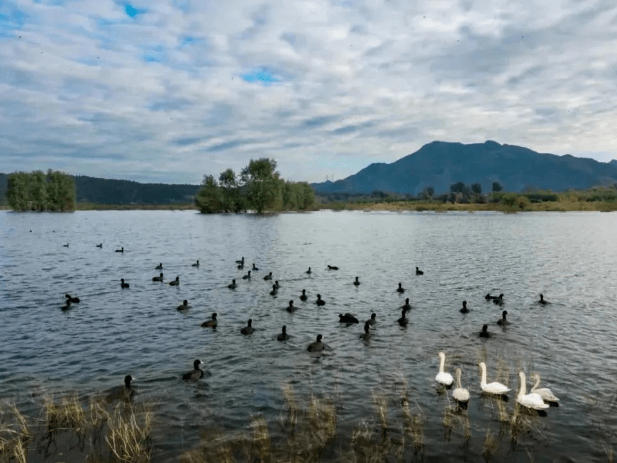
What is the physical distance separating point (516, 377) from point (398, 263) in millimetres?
35782

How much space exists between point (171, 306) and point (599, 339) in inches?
999

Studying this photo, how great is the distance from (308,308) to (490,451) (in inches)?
736

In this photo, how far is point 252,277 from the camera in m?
42.8

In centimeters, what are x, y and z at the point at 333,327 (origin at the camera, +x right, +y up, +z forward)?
(141, -538, 2509)

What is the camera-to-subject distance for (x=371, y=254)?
204 ft

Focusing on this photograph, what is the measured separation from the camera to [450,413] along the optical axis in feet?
47.3

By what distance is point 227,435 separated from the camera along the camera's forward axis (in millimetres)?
13168

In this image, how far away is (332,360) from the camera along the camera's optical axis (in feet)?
64.3

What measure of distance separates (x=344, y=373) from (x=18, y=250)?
6339 cm

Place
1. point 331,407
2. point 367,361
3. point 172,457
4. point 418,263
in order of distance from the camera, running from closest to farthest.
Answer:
point 172,457
point 331,407
point 367,361
point 418,263

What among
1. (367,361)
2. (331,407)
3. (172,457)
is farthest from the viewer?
(367,361)

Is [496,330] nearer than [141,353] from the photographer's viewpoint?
No

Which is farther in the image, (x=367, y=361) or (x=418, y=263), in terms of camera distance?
(x=418, y=263)

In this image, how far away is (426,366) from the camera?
1853 cm

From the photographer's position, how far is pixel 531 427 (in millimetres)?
13474

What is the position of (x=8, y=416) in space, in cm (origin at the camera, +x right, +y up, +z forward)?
(-947, -583, 1429)

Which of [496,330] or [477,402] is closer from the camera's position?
[477,402]

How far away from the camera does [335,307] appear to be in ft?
99.2

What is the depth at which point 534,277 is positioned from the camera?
42.5 metres

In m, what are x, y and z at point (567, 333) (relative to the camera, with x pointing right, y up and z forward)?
(13.59, -5.38, 23.35)

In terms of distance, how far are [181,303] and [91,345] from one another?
31.7 feet

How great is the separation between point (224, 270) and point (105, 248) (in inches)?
1173
